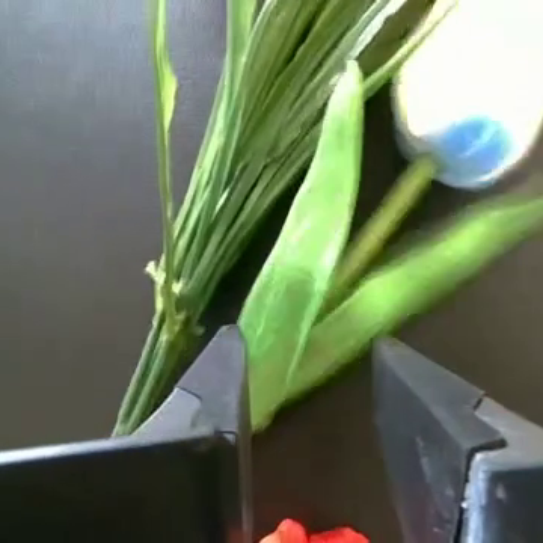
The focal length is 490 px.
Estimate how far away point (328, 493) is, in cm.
13.0
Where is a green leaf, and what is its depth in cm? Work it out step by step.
Location: (284, 300)
Endpoints: (280, 235), (337, 259)
Apparent span = √((337 − 280)² + (259 − 235)²) = 62 px
Real span ≈ 1.5 cm
Depth = focal length × real span ÷ apparent span = 490 × 1.5 ÷ 62 = 11.9 cm
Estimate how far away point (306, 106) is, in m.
0.129
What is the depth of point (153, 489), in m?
0.041
